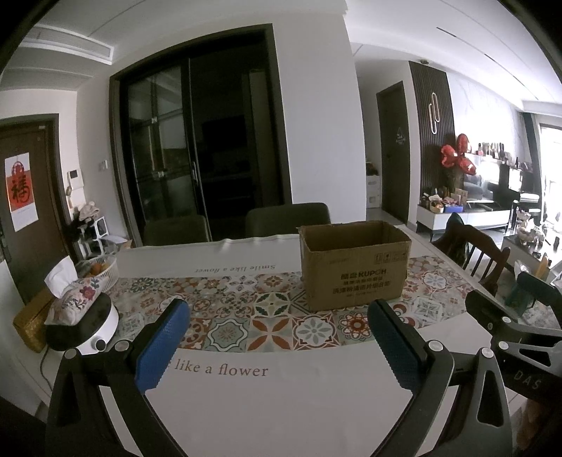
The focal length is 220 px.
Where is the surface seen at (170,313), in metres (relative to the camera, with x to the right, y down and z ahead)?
(-0.051, 0.035, 0.089)

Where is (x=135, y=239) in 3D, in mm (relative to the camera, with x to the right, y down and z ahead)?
(-1366, 1, 1736)

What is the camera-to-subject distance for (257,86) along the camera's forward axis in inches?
55.46

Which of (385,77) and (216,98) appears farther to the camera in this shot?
(385,77)

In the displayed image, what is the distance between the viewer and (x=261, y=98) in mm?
1446

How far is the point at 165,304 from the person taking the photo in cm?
51.5

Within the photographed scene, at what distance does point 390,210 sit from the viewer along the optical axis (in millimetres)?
3237

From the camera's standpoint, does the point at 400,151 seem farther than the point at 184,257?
Yes

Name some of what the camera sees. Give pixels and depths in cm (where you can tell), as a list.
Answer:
- white basket (102, 270)
- white round appliance (91, 330)
- floral tissue pouch (75, 302)
- open brown cardboard box (354, 267): 40.4 cm
- patterned tablecloth (246, 316): 46.4 cm

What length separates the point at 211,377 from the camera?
30.9 cm

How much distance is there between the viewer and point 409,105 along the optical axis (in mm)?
1998

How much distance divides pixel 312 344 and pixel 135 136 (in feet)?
6.82

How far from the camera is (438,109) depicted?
5.838 ft

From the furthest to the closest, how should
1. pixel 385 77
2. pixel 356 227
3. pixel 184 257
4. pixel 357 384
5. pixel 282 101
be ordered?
pixel 385 77 > pixel 282 101 > pixel 184 257 > pixel 356 227 > pixel 357 384

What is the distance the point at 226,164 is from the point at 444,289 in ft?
5.46

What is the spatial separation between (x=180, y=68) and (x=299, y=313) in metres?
1.99

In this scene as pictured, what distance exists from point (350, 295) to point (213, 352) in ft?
1.00

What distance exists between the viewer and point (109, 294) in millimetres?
555
